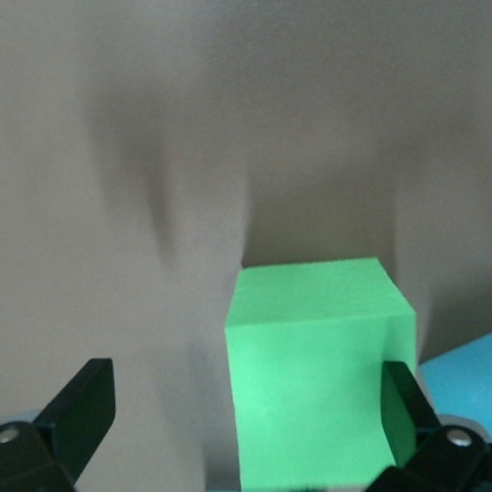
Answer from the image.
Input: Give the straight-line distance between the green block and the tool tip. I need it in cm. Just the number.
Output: 4.0
